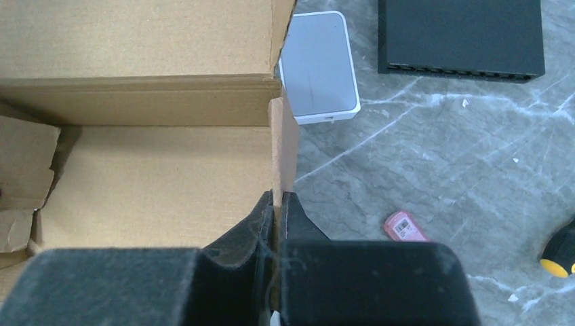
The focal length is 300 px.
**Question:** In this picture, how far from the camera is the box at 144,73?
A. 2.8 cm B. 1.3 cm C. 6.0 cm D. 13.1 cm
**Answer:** D

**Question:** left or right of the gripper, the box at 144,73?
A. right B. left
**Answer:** B

